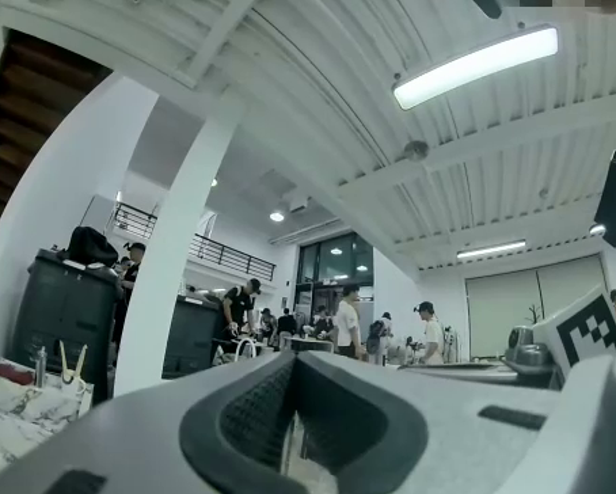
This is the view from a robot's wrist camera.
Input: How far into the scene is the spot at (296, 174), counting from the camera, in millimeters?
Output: Approx. 1969 millimeters.
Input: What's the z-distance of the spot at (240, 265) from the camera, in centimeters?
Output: Approx. 694.5 centimeters.
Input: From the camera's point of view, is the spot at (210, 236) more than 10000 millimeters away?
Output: No.
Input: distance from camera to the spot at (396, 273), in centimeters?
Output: Approx. 534.5 centimeters.
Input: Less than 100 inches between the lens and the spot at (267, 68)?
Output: Yes.
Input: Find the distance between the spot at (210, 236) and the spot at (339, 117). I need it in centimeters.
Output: Approx. 655.3 centimeters.
